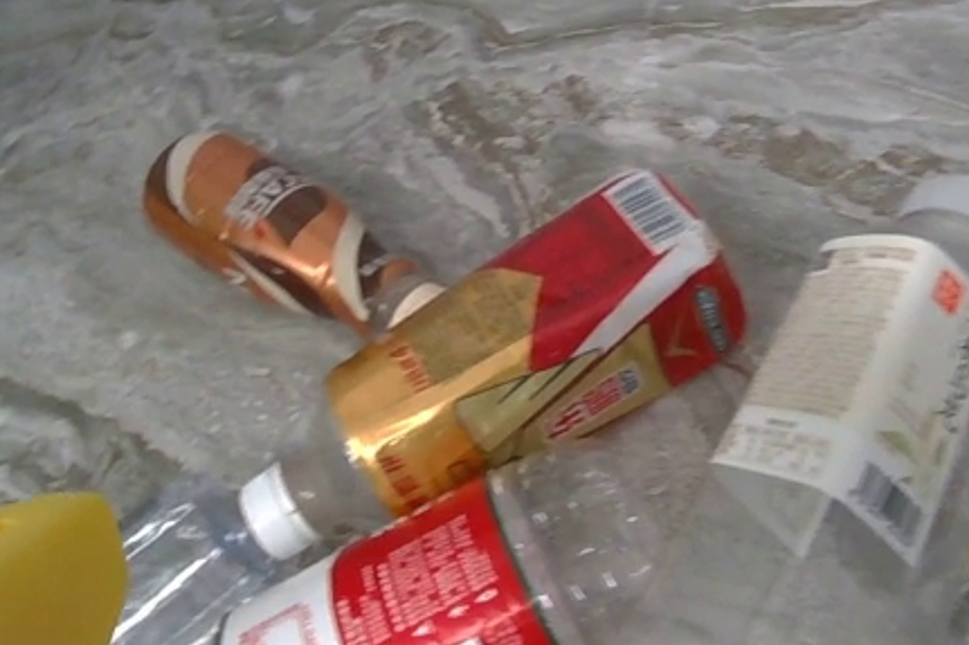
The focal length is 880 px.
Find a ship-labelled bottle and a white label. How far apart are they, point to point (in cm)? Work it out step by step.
Ship-labelled bottle: at (257, 223), depth ≈ 36.9 cm
White label: at (873, 374), depth ≈ 22.9 cm
Gap across the image ≈ 20.9 cm
Depth gap = 36.9 - 22.9 = 14.0 cm
Distance = √(gap across the image² + depth gap²) = √(20.9² + 14.0²) = 25.2 cm
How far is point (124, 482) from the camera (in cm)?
37.1
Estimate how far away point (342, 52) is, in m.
0.522
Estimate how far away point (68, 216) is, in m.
0.499
